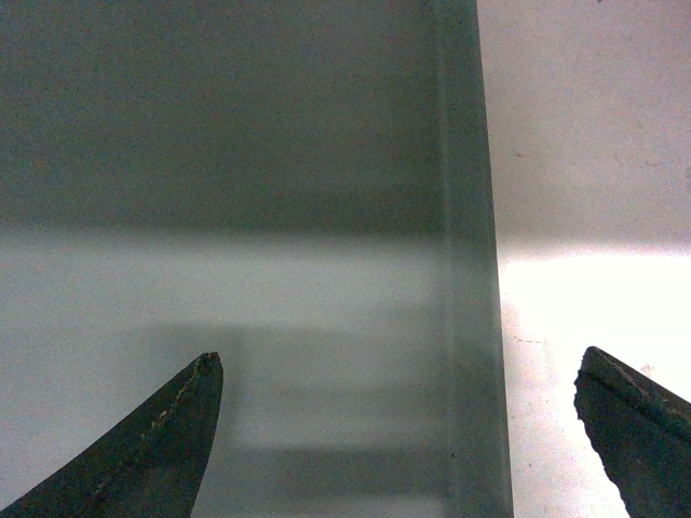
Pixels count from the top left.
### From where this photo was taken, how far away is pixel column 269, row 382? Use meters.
0.111

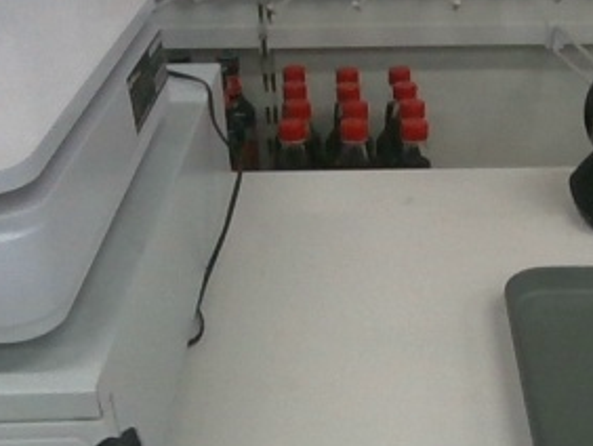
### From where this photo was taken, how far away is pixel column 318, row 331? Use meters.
0.558

